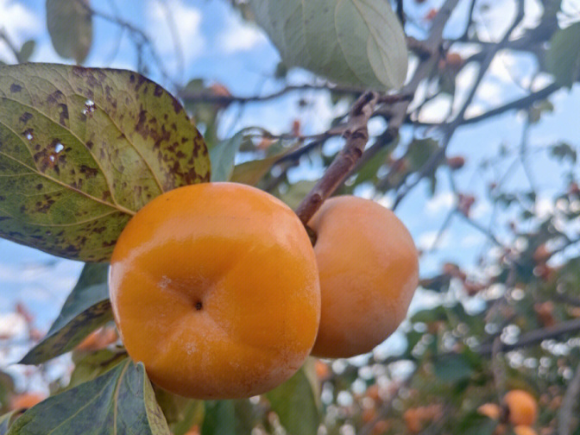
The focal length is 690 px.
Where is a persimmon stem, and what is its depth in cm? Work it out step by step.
Location: (343, 155)
Opposite edges: (305, 224), (376, 93)
Apparent size = √((376 - 305)² + (224 - 93)²) = 149 px
Physical size ≈ 5.8 cm
Depth = focal length × physical size / apparent size = 690 × 5.8 / 149 = 26.9 cm
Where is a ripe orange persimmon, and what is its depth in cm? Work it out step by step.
Location: (217, 290)
Opposite edges: (173, 190), (258, 392)
Apparent size = √((258 - 173)² + (392 - 190)²) = 219 px
Physical size ≈ 7.1 cm
Depth = focal length × physical size / apparent size = 690 × 7.1 / 219 = 22.4 cm
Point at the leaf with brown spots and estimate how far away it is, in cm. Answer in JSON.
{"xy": [59, 154], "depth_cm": 23.7}
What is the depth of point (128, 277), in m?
0.228
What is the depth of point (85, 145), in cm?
23.8
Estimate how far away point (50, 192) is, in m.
0.241
